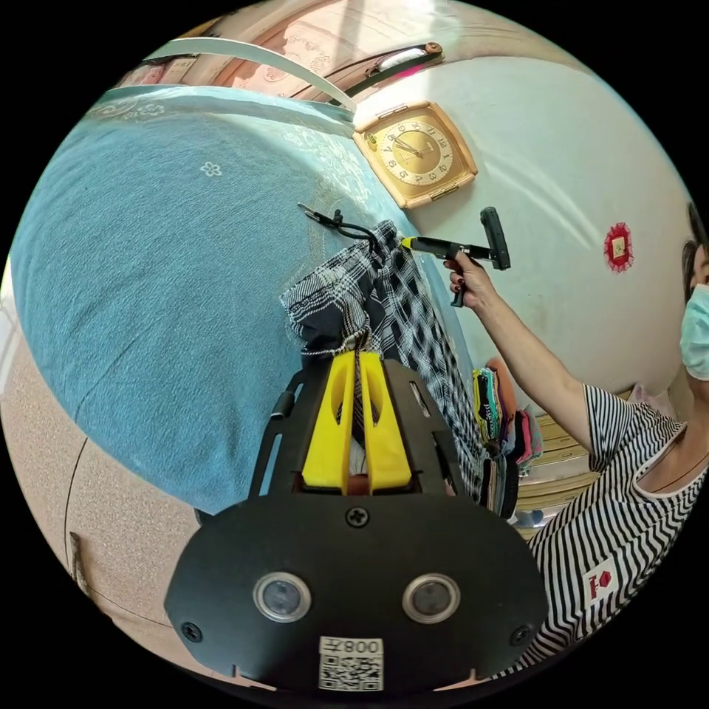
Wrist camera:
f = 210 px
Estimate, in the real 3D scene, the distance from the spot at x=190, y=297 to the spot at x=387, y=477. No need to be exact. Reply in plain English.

In the real scene, the spot at x=190, y=297 and the spot at x=387, y=477 are separated by 0.15 meters, point to point.

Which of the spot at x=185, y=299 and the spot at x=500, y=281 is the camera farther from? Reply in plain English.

Out of the spot at x=185, y=299 and the spot at x=500, y=281, the one further from the camera is the spot at x=500, y=281.

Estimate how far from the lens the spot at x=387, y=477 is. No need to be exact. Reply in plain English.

The spot at x=387, y=477 appears at a camera distance of 0.06 meters.

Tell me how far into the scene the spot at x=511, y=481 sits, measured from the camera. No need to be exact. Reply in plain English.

The estimated depth of the spot at x=511, y=481 from the camera is 0.86 meters.

